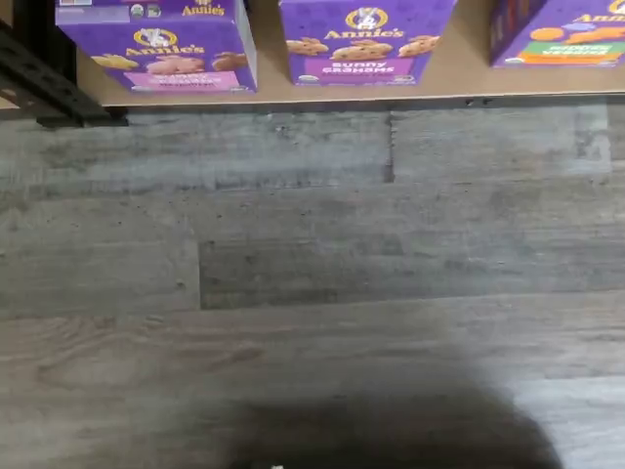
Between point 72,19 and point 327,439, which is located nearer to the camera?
point 72,19

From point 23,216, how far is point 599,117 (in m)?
0.71

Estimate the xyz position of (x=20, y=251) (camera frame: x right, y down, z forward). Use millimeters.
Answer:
(-361, 8, 712)

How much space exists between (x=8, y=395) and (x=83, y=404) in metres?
0.09

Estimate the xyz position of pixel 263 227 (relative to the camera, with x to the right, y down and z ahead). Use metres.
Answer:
(-0.070, -0.022, 0.711)

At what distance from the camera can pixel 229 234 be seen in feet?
2.33

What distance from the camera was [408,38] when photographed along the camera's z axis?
1.715 feet

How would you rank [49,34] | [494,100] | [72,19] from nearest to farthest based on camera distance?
[72,19] → [49,34] → [494,100]

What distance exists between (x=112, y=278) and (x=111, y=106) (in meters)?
0.20

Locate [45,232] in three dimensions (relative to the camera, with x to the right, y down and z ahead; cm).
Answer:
(-33.2, -1.6, 71.3)

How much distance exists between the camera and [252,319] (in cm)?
70.4

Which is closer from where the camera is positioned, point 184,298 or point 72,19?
point 72,19

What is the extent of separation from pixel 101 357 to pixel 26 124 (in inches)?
11.68

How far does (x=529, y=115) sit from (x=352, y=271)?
288 mm

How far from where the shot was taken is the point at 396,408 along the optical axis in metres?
0.70

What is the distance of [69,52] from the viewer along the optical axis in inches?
24.75

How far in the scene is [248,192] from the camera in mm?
715

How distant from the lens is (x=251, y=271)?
70.8 centimetres

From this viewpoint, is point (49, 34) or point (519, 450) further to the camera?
point (519, 450)

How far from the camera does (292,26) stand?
0.49 m

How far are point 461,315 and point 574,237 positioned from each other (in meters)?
0.17

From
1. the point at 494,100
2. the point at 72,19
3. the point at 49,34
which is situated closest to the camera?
the point at 72,19

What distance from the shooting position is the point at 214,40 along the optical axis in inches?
19.31
